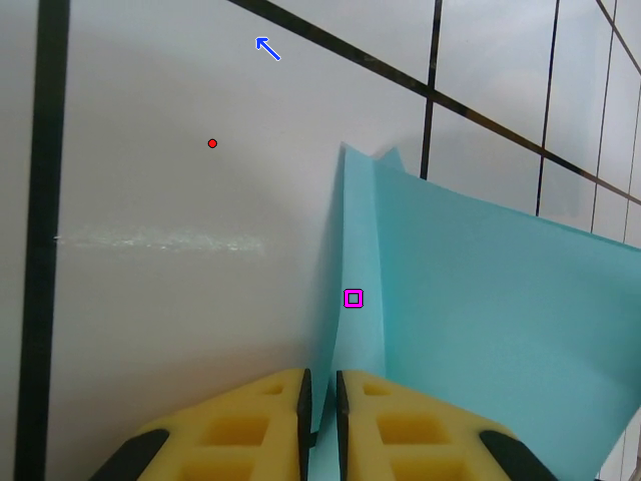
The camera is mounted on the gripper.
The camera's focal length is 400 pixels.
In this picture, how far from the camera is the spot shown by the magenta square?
about 4.3 inches
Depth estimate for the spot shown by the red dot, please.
about 3.0 inches
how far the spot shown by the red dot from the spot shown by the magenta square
about 2.2 inches
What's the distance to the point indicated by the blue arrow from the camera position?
about 3.2 inches
